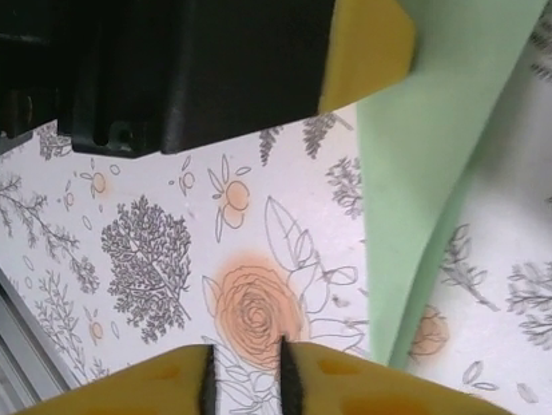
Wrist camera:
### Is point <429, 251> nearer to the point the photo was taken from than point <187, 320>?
yes

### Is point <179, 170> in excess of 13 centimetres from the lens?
yes

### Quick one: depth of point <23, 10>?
7.9 centimetres

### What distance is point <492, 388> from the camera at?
14.7 centimetres

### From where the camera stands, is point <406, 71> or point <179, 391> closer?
point <179, 391>

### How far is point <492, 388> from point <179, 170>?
12.7 centimetres

